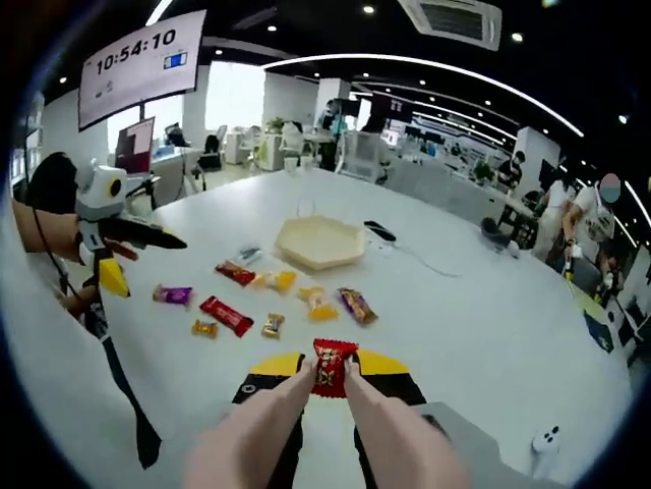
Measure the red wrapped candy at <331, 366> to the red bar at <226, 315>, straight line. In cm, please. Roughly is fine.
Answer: 25cm
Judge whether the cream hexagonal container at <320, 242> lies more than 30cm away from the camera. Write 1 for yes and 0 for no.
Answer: 1
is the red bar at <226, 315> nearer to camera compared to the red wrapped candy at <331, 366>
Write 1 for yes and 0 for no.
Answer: 0
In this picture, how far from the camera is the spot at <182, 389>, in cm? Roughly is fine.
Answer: 19cm
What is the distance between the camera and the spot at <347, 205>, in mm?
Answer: 776mm
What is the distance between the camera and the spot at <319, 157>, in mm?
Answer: 3878mm
